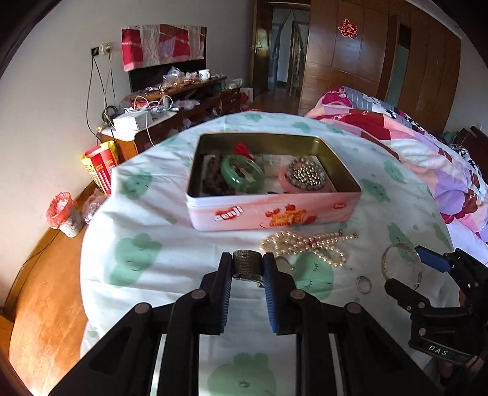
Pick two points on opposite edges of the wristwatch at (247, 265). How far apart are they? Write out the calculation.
Real span ≈ 2.0 cm
Edge pixels: (247, 249), (247, 281)
Span in pixels = 281 − 249 = 32 px
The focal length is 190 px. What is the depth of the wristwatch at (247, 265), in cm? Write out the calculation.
Depth = focal length × real span / span in pixels = 190 × 2.0 / 32 = 11.9 cm
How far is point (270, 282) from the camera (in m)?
0.086
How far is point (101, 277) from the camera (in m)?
0.137
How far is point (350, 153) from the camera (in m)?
0.342
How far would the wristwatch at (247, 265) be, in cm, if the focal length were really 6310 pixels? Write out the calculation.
Depth = focal length × real span / span in pixels = 6310 × 2.0 / 32 = 394.4 cm
